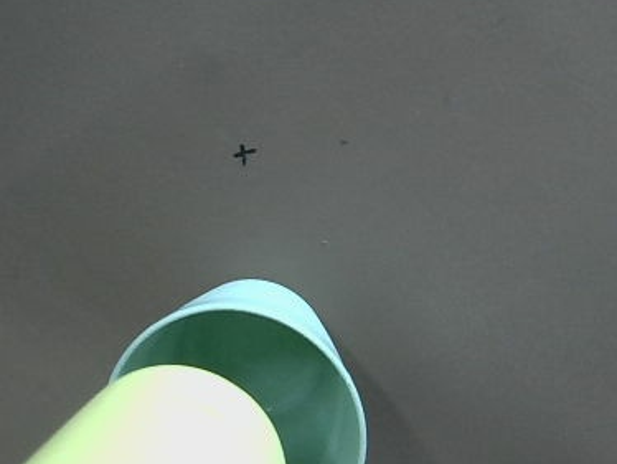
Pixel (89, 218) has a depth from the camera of 29.2 cm.
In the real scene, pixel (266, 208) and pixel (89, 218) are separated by 7.0 cm, point to point.
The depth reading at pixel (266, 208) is 29.1 cm.
